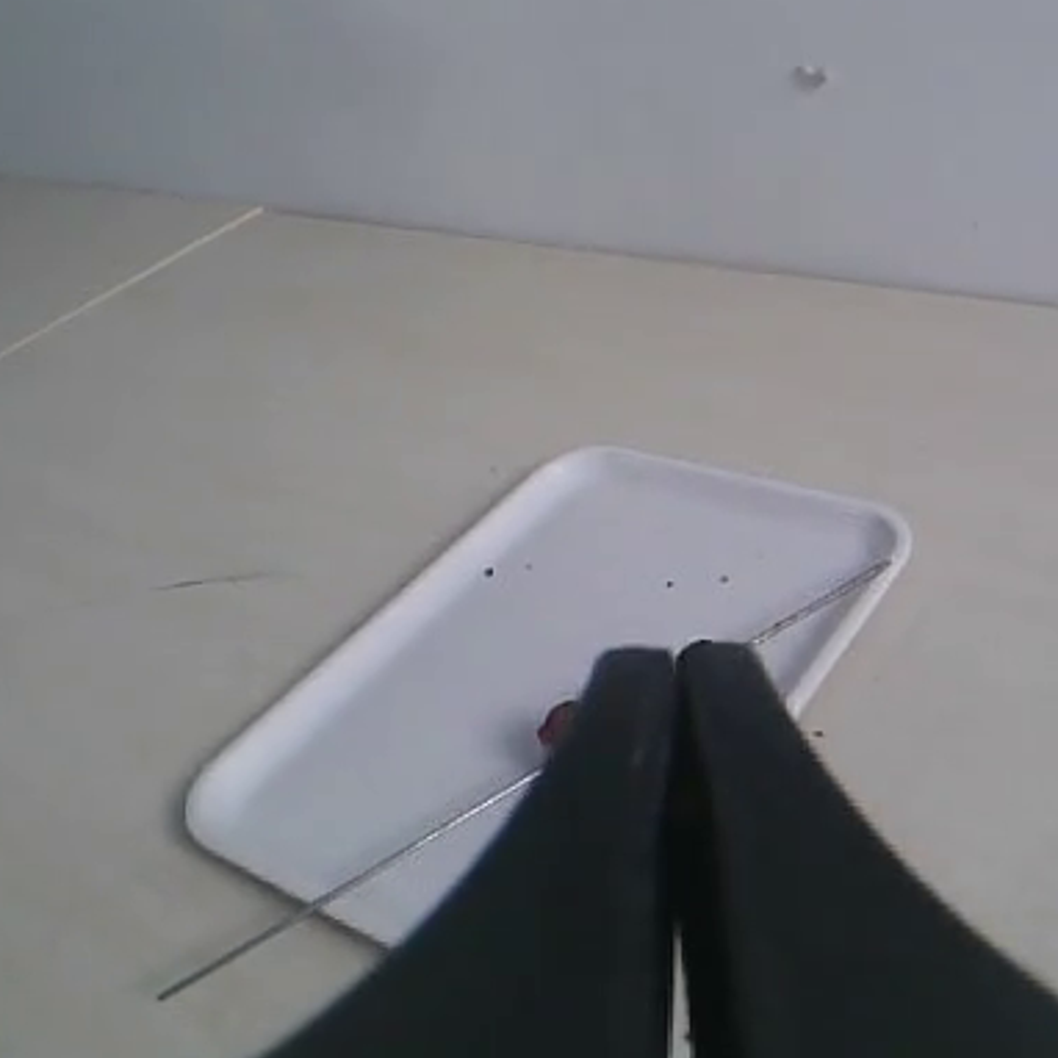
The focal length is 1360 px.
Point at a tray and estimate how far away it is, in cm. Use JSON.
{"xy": [616, 547], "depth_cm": 61.4}
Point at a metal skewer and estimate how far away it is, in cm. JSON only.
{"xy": [868, 574], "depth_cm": 56.2}
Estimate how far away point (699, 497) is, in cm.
63.2
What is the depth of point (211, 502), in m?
0.71
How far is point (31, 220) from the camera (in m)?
1.16
